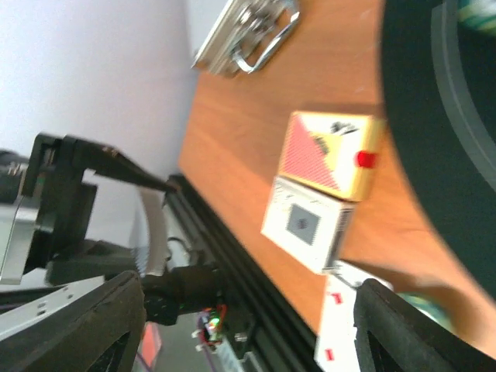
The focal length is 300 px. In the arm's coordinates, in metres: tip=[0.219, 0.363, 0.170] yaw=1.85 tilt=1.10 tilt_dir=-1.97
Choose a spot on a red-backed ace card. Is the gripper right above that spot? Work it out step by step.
Red-backed ace card: pixel (335, 356)
Spot straight below the gripper: (473, 264)
Error right in the image ~ -0.107 m
Error up in the image ~ -0.085 m
Image right, in the arm's axes = (cos(yaw), sin(yaw)) = (cos(1.85), sin(1.85)) = (-0.276, 0.961)
Image up, in the arm's axes = (-sin(yaw), cos(yaw)) = (-0.961, -0.276)
Move = error right * image right + error up * image up = -0.107 * (-0.276, 0.961) + (-0.085) * (-0.961, -0.276) = (0.111, -0.079) m
Goal = tip + move = (0.219, 0.363) + (0.111, -0.079) = (0.330, 0.284) m
Length of the move = sqrt(0.111**2 + (-0.079)**2) = 0.136 m
Lined up (within 0.02 m)? 0.136 >= 0.02, so no
